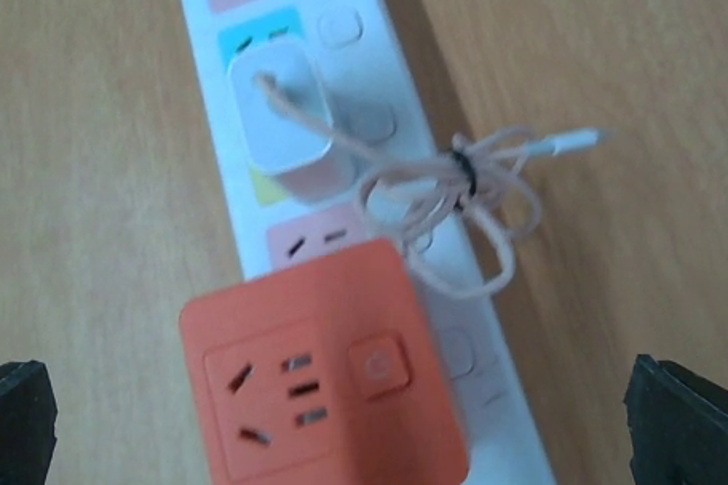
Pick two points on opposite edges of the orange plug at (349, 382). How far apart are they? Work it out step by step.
True span ≈ 5.9 cm
Endpoints: (201, 428), (438, 356)
Span in pixels = √((438 - 201)² + (428 - 356)²) = 248 px
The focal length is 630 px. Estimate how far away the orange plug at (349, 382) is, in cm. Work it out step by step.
Depth = focal length · true span / span in pixels = 630 · 5.9 / 248 = 15.0 cm
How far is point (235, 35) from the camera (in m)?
0.248
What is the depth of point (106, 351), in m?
0.253
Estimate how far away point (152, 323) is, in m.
0.252
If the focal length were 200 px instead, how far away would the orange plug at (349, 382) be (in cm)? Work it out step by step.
Depth = focal length · true span / span in pixels = 200 · 5.9 / 248 = 4.8 cm
